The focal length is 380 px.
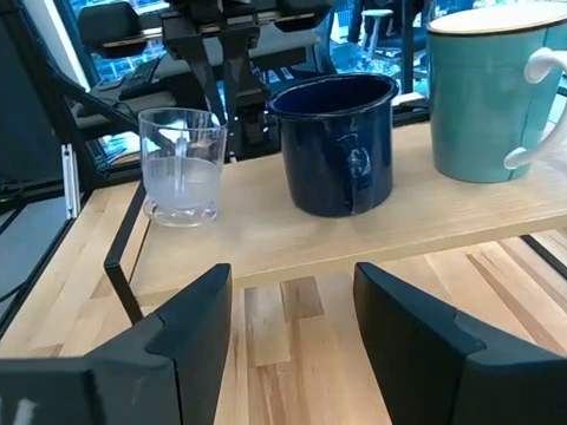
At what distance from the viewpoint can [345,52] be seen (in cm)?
349.2

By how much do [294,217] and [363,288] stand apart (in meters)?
0.229

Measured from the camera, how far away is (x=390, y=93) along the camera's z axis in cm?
28.0

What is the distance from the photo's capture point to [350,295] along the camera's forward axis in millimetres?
446

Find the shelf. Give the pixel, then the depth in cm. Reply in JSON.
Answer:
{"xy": [408, 242], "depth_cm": 27.8}

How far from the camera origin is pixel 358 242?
0.939 ft

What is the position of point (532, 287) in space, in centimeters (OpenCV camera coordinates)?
(26.0, 7.9, 41.4)

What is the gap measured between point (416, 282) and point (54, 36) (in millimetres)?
3322

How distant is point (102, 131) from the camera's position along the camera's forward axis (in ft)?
3.363

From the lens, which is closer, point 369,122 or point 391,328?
point 391,328

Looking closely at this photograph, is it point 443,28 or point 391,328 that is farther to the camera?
point 443,28

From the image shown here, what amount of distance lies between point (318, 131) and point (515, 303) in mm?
290

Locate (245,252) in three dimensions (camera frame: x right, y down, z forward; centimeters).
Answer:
(-3.0, 3.1, 29.7)

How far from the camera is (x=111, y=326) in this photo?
17.90 inches

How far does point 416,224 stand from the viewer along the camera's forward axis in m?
0.293

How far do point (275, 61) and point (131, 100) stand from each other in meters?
0.456

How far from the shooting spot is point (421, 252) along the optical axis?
0.279m

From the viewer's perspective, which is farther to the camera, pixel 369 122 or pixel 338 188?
pixel 338 188
